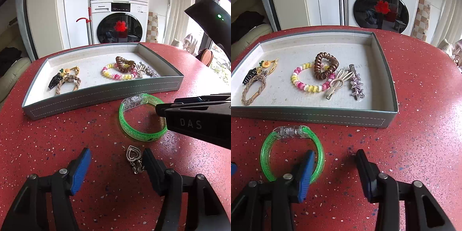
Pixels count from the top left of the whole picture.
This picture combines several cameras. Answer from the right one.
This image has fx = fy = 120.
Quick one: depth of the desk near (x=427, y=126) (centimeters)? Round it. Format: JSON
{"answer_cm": 15}
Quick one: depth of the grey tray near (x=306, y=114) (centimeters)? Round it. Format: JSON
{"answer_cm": 12}
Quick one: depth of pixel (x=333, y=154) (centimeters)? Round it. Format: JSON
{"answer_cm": 13}
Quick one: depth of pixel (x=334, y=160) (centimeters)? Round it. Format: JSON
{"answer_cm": 12}
